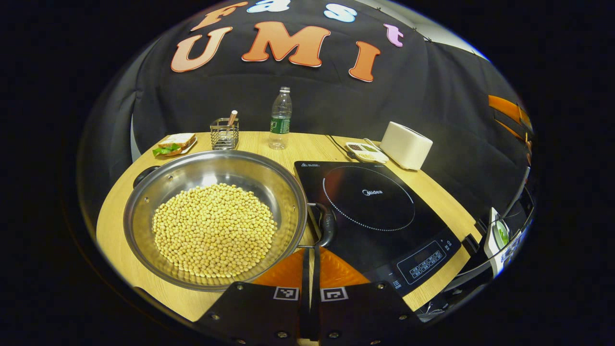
Tell me the distance from the camera to pixel (281, 146).
=> about 19.8 in
Estimate the distance from the camera to pixel (325, 205).
=> about 9.2 in
Guess how far pixel (383, 239) is from the lens.
=> about 7.3 in
Could you check which is nearer to the camera, pixel (383, 256) or pixel (419, 235)?
=> pixel (383, 256)
